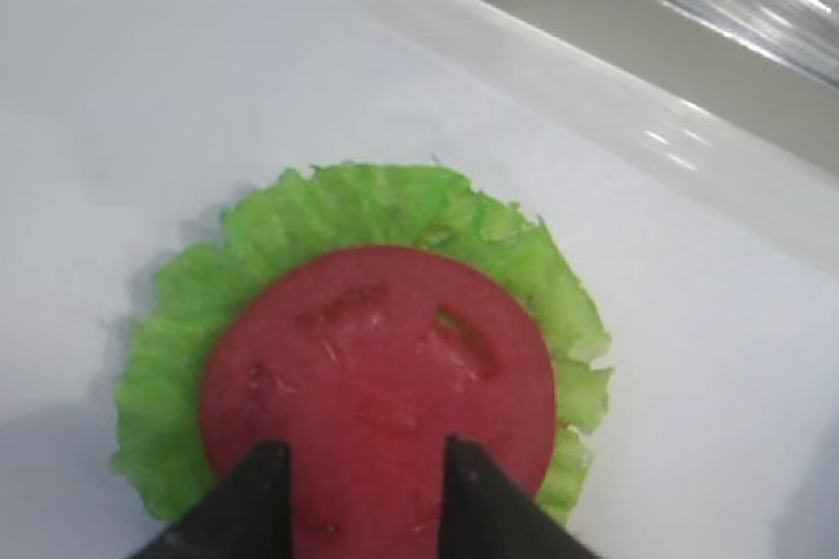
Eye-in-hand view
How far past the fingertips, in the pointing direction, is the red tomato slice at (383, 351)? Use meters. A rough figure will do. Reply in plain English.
Only counting the approach direction, the red tomato slice at (383, 351) is forward of the fingertip plane by 0.05m.
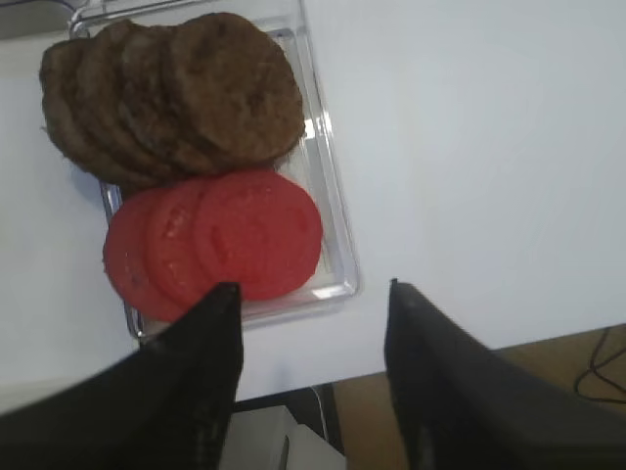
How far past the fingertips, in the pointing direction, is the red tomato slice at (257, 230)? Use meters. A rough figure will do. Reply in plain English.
Only counting the approach direction, the red tomato slice at (257, 230) is forward of the fingertip plane by 0.16m.
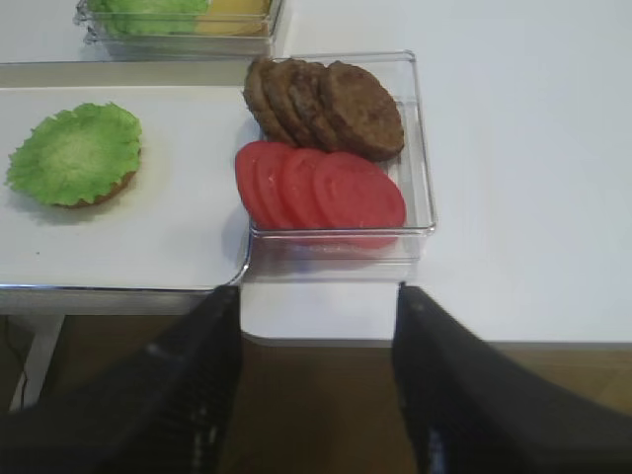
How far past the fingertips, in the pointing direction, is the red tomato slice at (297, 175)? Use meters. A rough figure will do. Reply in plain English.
Only counting the approach direction, the red tomato slice at (297, 175) is forward of the fingertip plane by 0.25m.
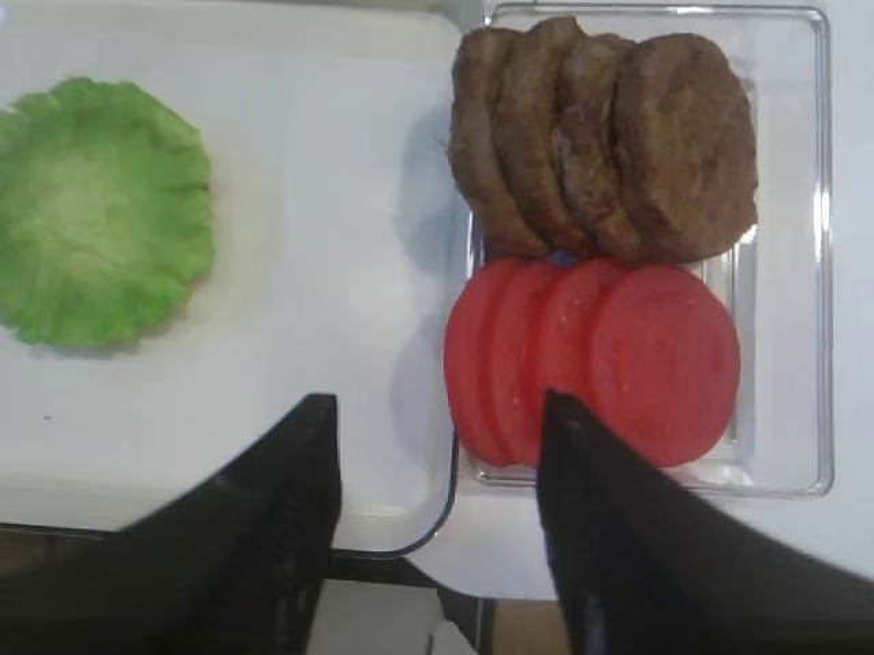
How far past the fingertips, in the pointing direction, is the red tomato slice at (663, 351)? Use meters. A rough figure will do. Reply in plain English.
Only counting the approach direction, the red tomato slice at (663, 351) is forward of the fingertip plane by 0.14m.
